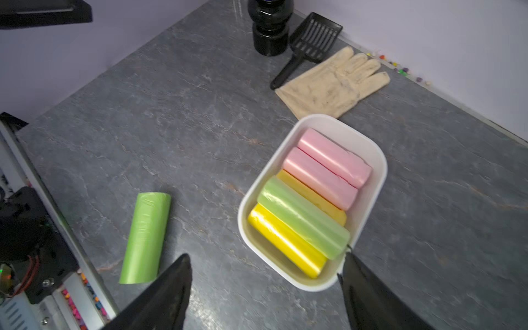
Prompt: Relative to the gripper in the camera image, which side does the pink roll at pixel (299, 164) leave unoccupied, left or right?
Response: left

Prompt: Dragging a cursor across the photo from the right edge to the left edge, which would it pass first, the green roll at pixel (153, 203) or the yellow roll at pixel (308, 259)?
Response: the yellow roll

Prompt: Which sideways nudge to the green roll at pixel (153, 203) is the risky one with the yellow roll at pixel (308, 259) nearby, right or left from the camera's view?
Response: right

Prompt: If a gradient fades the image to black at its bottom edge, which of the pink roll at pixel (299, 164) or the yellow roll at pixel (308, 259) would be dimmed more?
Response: the yellow roll

